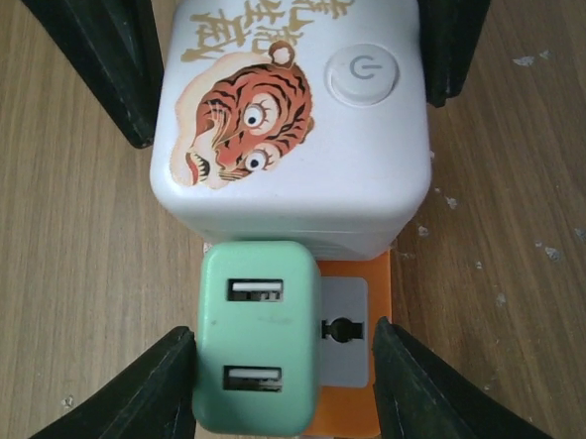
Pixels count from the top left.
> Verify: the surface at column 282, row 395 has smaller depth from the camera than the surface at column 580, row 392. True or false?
True.
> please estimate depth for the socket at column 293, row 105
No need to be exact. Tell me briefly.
3 in, roughly.
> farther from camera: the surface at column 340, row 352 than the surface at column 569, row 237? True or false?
False.
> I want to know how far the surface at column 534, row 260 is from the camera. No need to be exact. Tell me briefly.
It's 6 in away.
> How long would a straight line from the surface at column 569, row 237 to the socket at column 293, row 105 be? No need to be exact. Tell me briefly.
Roughly 6 in in a straight line.
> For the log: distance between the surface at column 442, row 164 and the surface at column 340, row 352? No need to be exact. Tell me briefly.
Looks like 4 in.
